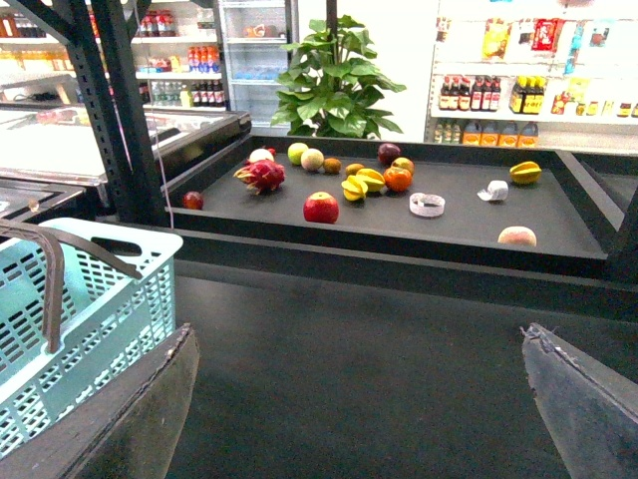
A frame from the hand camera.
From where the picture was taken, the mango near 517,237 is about 929 mm away.
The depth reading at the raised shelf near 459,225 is 1064 mm.
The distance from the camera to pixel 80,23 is 741 mm.
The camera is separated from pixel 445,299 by 776 mm.
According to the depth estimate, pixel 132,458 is 71 mm from the camera.
